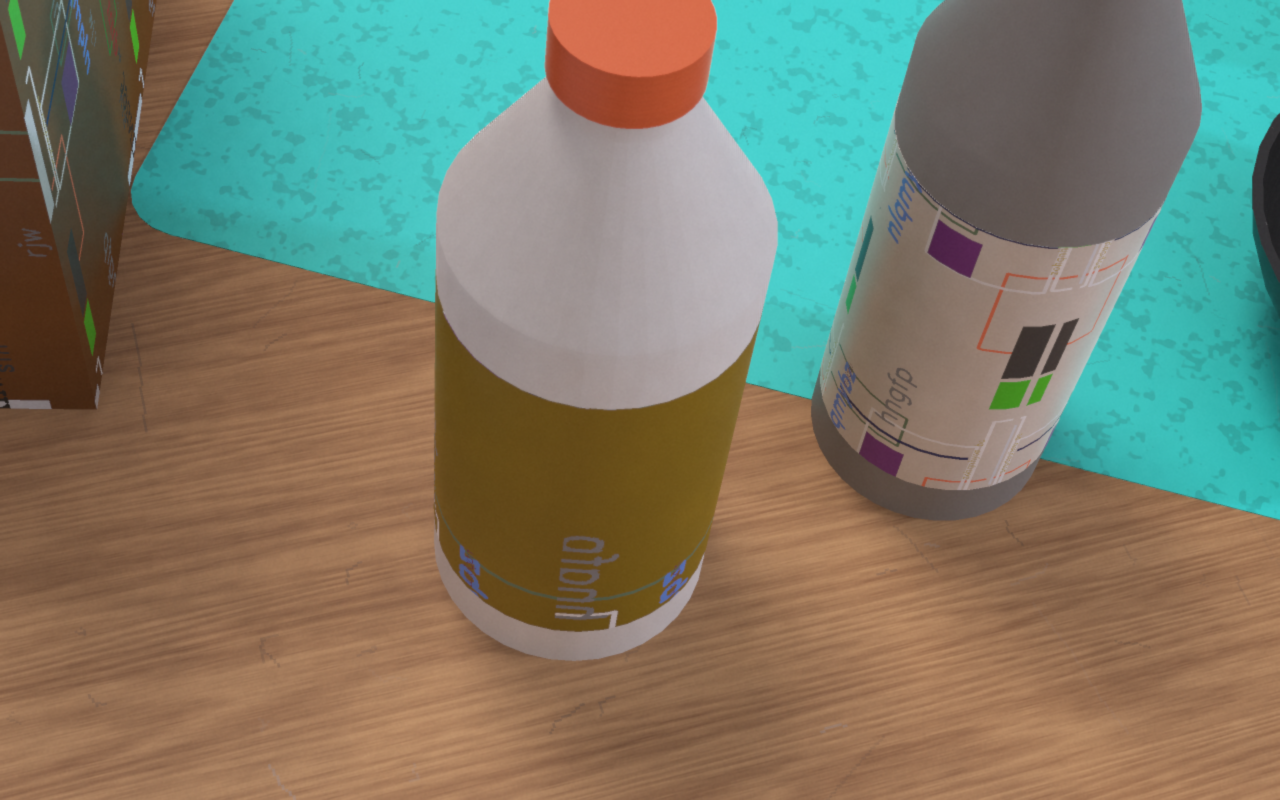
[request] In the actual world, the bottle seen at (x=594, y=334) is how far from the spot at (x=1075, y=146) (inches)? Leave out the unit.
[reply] 4.2
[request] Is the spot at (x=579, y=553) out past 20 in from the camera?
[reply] no
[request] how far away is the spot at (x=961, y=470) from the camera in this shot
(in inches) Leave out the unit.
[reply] 18.5
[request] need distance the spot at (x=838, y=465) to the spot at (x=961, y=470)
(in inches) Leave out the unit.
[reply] 1.4
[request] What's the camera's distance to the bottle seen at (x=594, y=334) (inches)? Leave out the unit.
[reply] 13.9
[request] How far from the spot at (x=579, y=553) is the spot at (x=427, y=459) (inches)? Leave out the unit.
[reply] 3.3
